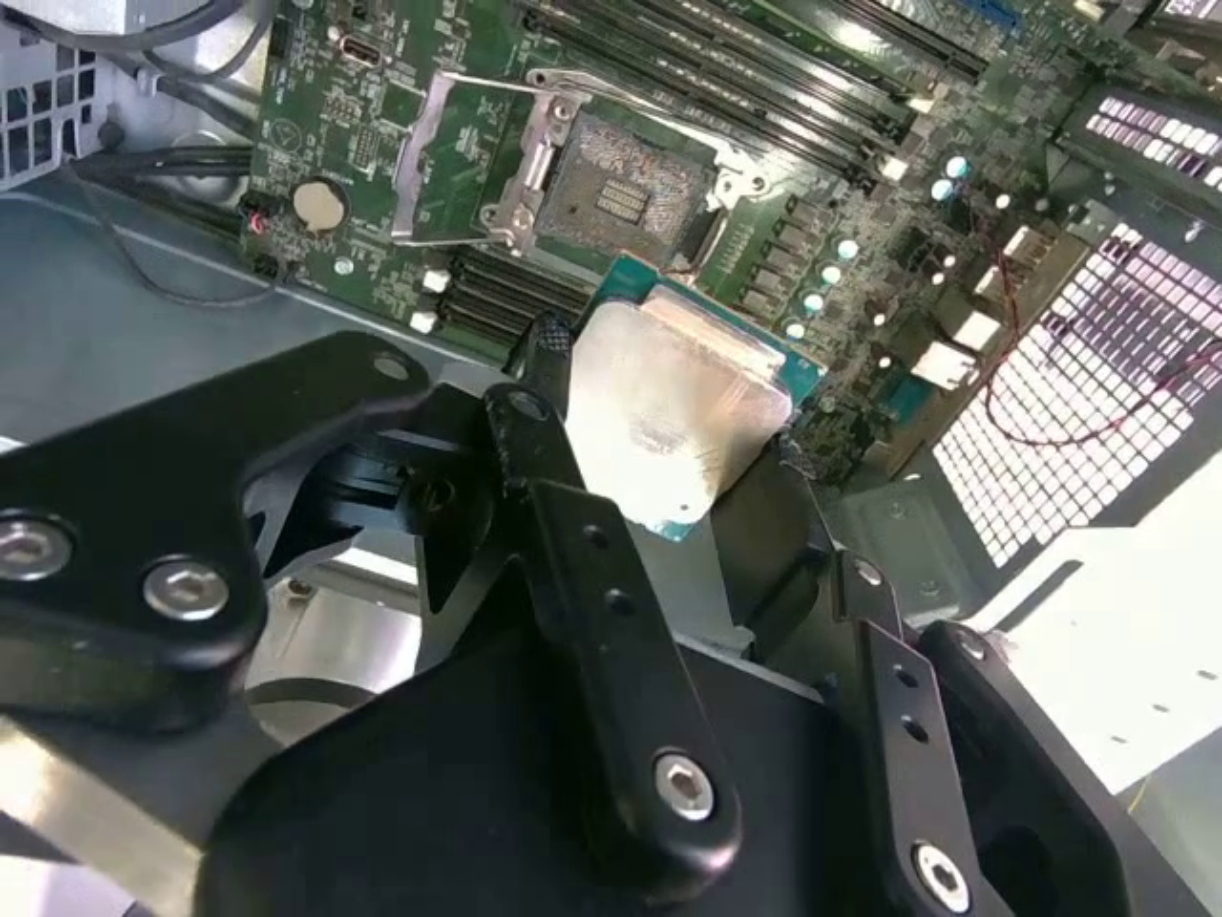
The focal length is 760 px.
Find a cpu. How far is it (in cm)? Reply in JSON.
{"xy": [678, 390], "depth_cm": 14.1}
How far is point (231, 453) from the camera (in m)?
0.075
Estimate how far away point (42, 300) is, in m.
0.259
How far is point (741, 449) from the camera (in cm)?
14.9
